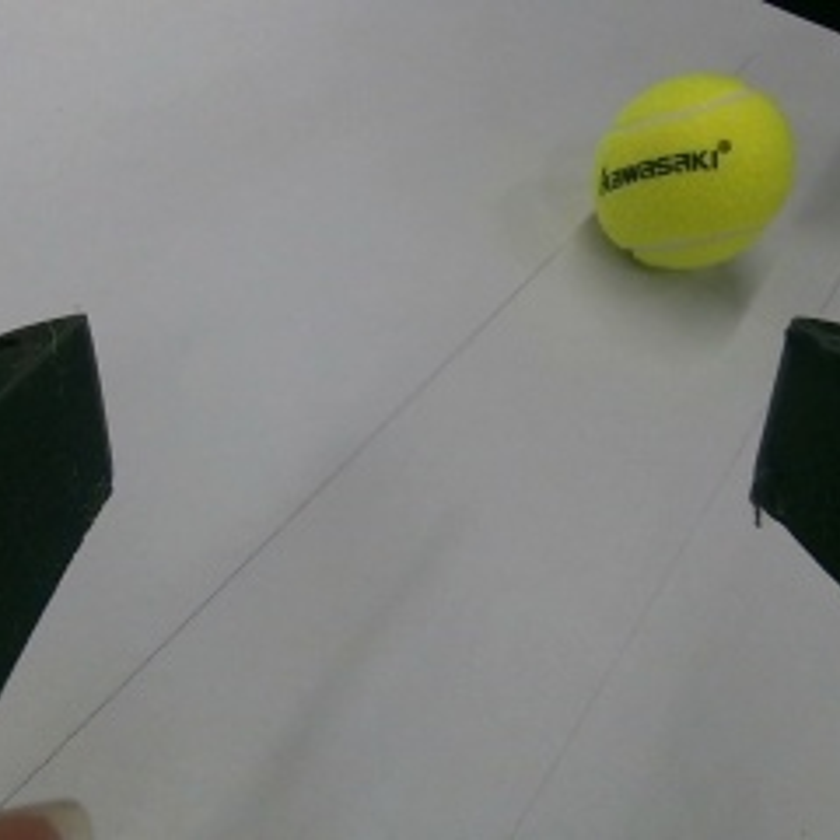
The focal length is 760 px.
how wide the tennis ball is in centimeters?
6.3 centimetres
